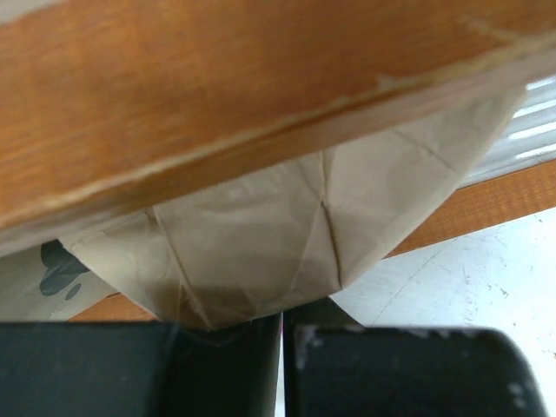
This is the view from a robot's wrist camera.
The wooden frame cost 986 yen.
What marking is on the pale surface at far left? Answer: Dark grey rounded shapes
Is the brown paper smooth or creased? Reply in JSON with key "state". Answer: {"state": "creased"}
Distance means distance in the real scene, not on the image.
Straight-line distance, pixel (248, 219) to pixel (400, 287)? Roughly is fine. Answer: 139 millimeters
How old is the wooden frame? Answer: Can't tell from the photo
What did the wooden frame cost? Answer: 986 yen
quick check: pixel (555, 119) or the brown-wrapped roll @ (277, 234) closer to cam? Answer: The brown-wrapped roll @ (277, 234)
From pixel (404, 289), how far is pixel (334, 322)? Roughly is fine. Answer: 126 millimeters
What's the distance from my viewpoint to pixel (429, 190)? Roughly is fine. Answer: 69 millimeters
